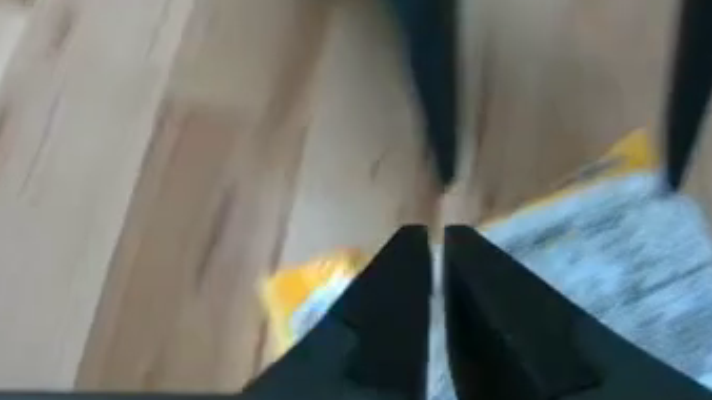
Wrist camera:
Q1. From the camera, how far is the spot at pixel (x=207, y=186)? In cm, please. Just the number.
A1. 19.7

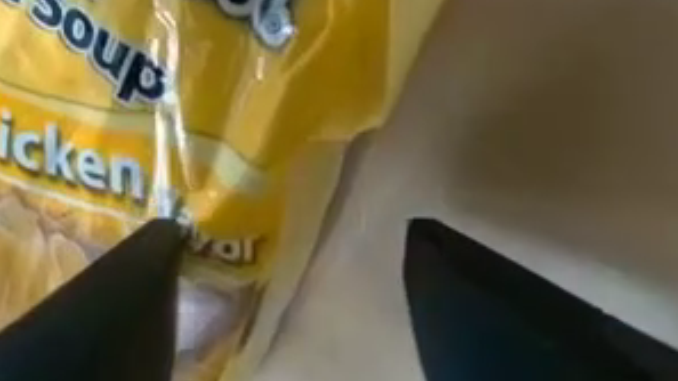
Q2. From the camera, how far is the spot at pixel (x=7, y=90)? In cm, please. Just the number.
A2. 11.0

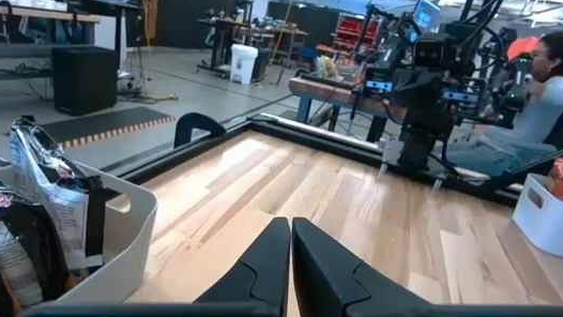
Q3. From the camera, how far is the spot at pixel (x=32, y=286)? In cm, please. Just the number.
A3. 19.7

